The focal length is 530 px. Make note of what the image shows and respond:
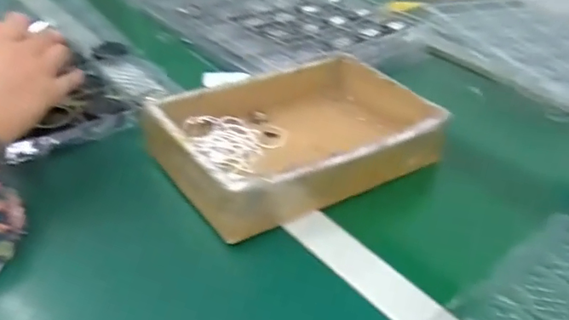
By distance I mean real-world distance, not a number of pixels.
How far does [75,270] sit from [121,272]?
0.05 m

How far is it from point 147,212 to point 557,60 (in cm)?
61.5

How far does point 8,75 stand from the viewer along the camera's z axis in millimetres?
504

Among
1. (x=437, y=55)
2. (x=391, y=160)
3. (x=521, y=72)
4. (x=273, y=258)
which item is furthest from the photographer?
(x=437, y=55)

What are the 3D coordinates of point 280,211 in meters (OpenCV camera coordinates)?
(-0.003, 0.046, 0.472)

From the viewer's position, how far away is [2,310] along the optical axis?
19.39 inches

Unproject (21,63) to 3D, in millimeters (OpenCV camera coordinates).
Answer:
(-251, -92, 512)

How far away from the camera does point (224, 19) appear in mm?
849

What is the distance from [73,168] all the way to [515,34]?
0.68 meters

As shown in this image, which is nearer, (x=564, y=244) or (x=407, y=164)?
(x=564, y=244)

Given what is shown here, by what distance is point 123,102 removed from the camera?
64.8cm

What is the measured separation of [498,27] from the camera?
84.9 centimetres

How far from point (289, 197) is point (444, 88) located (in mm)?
436

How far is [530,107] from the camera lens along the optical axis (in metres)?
0.75

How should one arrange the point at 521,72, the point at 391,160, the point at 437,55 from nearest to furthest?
the point at 391,160 < the point at 521,72 < the point at 437,55

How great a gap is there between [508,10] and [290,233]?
2.125ft

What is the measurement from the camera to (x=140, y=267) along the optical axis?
505mm

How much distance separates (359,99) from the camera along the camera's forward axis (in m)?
0.69

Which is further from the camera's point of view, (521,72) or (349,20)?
(349,20)

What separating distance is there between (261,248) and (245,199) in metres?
0.06

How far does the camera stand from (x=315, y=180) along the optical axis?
0.47 metres

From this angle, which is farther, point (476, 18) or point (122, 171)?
point (476, 18)

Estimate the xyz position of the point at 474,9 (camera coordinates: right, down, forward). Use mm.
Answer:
(323, -254, 905)
